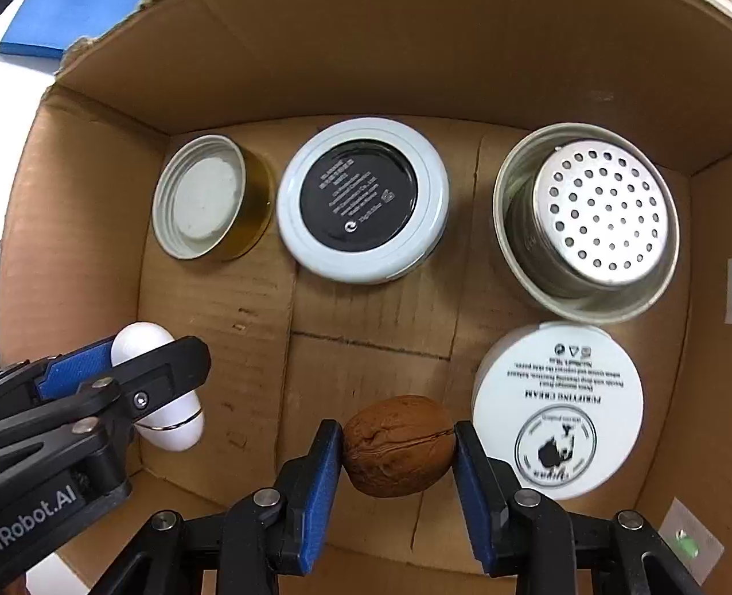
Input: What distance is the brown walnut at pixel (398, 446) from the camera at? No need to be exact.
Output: 97 mm.
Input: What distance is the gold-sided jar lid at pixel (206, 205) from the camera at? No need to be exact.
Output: 156 mm.
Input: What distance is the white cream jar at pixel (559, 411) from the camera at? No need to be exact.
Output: 103 mm.
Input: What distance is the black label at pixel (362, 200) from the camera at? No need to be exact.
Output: 136 mm.
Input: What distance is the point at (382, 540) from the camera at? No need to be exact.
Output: 157 mm.
